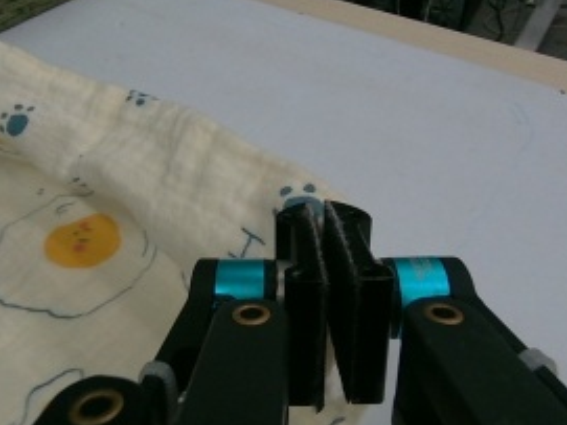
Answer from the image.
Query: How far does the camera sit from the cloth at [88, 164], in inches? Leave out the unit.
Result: 8
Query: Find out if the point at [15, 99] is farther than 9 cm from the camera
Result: Yes.
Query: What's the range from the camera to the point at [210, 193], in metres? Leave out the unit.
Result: 0.17
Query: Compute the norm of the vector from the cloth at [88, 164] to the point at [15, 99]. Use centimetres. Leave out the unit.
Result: 5
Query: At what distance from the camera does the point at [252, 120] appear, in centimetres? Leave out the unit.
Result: 28
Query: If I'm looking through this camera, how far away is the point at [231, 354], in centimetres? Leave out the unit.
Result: 6
